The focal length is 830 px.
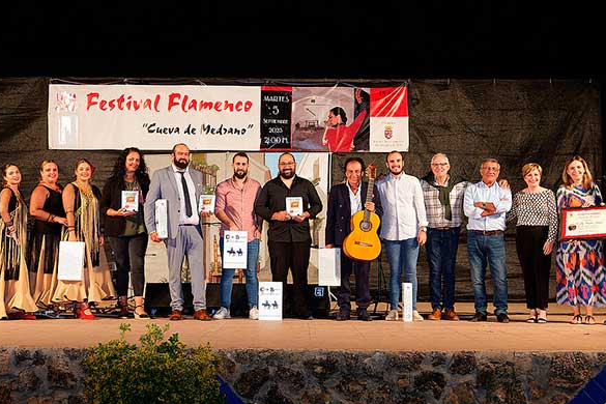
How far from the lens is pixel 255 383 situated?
16.5 ft

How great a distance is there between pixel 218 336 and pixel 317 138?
13.9ft

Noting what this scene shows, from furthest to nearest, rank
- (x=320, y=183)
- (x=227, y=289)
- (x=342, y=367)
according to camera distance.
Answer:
(x=320, y=183), (x=227, y=289), (x=342, y=367)

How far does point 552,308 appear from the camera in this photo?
366 inches

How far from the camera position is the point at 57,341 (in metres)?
5.39

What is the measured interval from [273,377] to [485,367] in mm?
1285

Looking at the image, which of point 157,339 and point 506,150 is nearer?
point 157,339

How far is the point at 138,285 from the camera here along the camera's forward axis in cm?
783

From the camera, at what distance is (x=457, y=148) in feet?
32.0

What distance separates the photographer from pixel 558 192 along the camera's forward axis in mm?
7809

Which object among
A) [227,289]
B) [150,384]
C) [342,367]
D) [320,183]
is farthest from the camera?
[320,183]

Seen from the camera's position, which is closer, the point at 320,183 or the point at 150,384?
the point at 150,384

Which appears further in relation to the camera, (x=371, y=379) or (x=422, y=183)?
(x=422, y=183)

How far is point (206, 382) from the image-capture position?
14.2 feet

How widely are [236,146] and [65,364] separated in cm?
488

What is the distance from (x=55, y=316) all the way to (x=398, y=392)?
12.9ft

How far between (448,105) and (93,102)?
4148 millimetres

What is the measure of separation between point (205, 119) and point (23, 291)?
2998 mm

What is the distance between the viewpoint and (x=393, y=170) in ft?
25.8

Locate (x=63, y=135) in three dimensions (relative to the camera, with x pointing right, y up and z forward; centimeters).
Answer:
(-280, 78, 957)

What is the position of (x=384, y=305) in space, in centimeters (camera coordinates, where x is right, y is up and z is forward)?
(94, -118, 955)

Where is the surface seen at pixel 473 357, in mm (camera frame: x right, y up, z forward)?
(1039, -948, 5066)

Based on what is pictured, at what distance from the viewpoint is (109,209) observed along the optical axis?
26.0 ft
